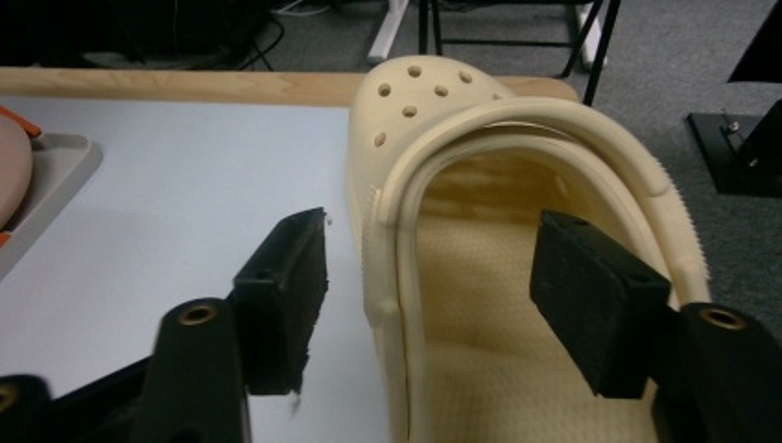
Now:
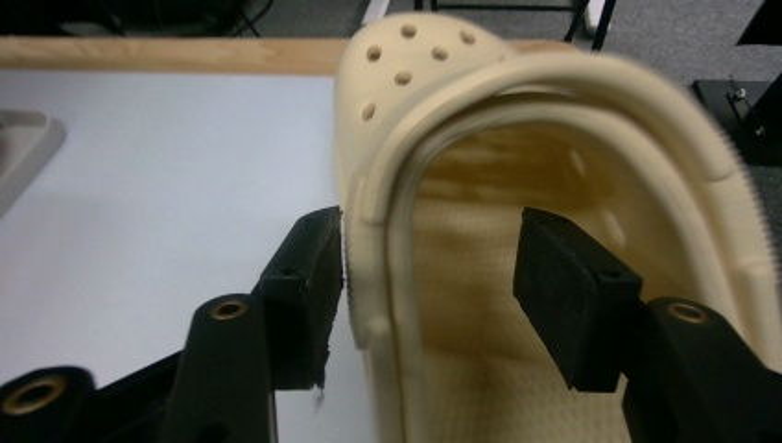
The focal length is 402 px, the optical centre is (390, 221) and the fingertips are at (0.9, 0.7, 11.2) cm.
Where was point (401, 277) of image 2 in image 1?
[407, 269]
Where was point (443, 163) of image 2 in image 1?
[443, 184]
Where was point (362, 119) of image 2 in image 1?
[374, 145]
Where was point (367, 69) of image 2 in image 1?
[379, 103]
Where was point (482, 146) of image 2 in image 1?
[478, 171]
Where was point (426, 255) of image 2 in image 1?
[428, 264]
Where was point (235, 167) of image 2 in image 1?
[256, 187]
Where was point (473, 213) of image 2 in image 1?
[469, 228]
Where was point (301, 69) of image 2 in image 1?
[316, 100]
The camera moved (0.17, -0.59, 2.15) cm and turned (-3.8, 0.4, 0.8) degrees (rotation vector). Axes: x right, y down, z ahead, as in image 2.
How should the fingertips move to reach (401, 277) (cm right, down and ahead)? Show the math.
Same point in image 1: (407, 269)
Lens distortion: small
Without the rotation = (407, 269) rotated by (3.8, -0.4, -0.8) degrees = (405, 242)
Disparity in y = 242 - 277 = -35 px
Pixels from centre = 242 - 221 = 21 px
Depth = (focal length * move down - pixels from centre * move ahead) / disparity = (402 * (-0.59) - 21 * 2.15) / (-35) = (-237.18 - 45.15) / (-35) = -282.33 / (-35) = 8.1 cm
Right of the camera = (x - centre x) * depth / focal length = (401 - 390) * 8.1 / 402 = 0.2 cm
Down from the camera = (y - centre y) * depth / focal length = (277 - 221) * 8.1 / 402 = 1.1 cm
From the fingertips = (right, down, depth) - fingertips = (0.2, 1.1, 8.1) - (0.9, 0.7, 11.2) = (-0.7, 0.4, -3.1) cm
Is that point where the fingertips would close? maybe
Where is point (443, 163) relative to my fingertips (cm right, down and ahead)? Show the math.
Same point in image 1: (443, 184)
Lens distortion: small
Without the rotation = (443, 184) rotated by (3.8, -0.4, -0.8) degrees = (440, 156)
Disparity in y = 156 - 163 = -7 px, too small to triangulate
Estimated depth ≈ 17.7 cm
Right of the camera = (x - centre x) * depth / focal length = (443 - 390) * 17.7 / 402 = 2.3 cm
Down from the camera = (y - centre y) * depth / focal length = (163 - 221) * 17.7 / 402 = -2.6 cm
From the fingertips = (right, down, depth) - fingertips = (2.3, -2.6, 17.7) - (0.9, 0.7, 11.2) = (1.4, -3.3, 6.5) cm
Is that point where the fingertips would close? no
